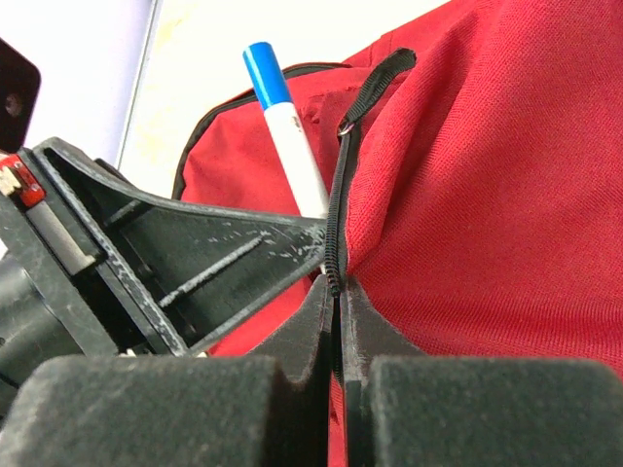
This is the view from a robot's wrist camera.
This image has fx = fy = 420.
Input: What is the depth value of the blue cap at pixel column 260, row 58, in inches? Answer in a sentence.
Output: The distance between the lens and the blue cap at pixel column 260, row 58 is 7.4 in.
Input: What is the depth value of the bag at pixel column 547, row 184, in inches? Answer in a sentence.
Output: The distance between the lens and the bag at pixel column 547, row 184 is 7.2 in.
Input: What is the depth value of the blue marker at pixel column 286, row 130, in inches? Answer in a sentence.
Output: The distance between the lens and the blue marker at pixel column 286, row 130 is 7.4 in.
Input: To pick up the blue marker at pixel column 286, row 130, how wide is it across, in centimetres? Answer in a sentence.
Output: To grasp the blue marker at pixel column 286, row 130, the gripper must open about 1.4 cm.
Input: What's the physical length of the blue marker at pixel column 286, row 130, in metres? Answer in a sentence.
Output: Lengthwise, the blue marker at pixel column 286, row 130 comes in at around 0.084 m.
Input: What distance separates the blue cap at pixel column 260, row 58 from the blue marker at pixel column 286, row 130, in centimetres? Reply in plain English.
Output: Straight-line distance, the blue cap at pixel column 260, row 58 to the blue marker at pixel column 286, row 130: 3.5 cm.
